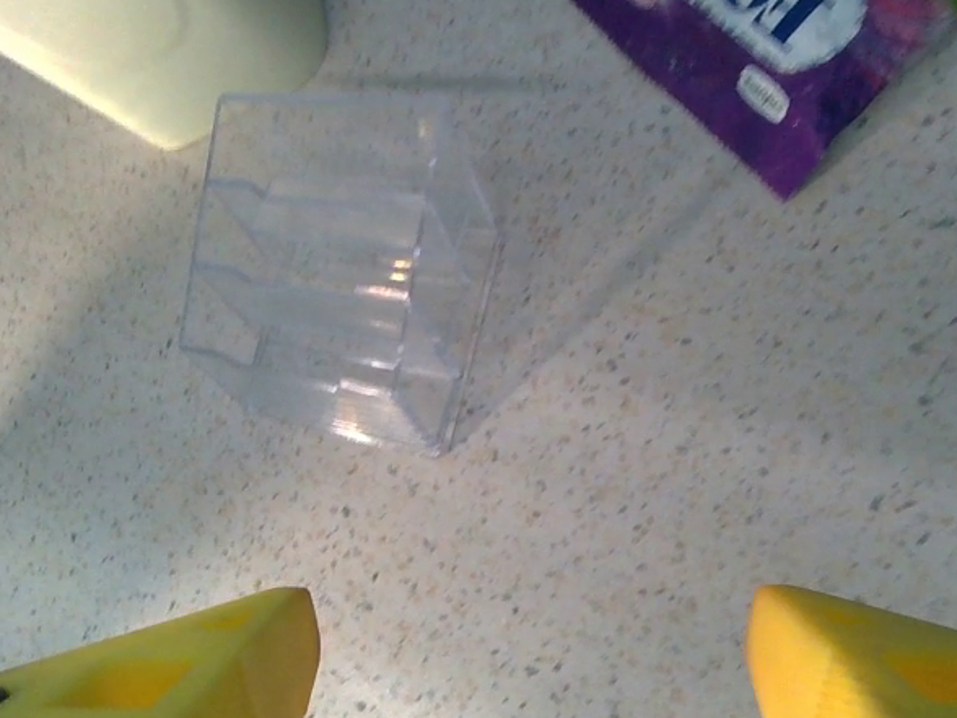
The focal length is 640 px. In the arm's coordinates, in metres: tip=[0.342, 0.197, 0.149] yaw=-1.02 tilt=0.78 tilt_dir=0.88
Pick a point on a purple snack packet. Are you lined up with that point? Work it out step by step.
Purple snack packet: pixel (777, 65)
Spot straight below the gripper: (653, 583)
Error right in the image ≈ 0.057 m
Error up in the image ≈ 0.171 m
Image right, in the arm's axes = (cos(yaw), sin(yaw)) = (cos(-1.02), sin(-1.02)) = (0.523, -0.852)
Image up, in the arm's axes = (-sin(yaw), cos(yaw)) = (0.852, 0.523)
Move = error right * image right + error up * image up = 0.057 * (0.523, -0.852) + 0.171 * (0.852, 0.523) = (0.176, 0.041) m
New position = tip + move = (0.342, 0.197) + (0.176, 0.041) = (0.518, 0.238) m
Length of the move = sqrt(0.176^2 + 0.041^2) = 0.181 m
Lined up (within 0.02 m)? 0.181 >= 0.02, so no
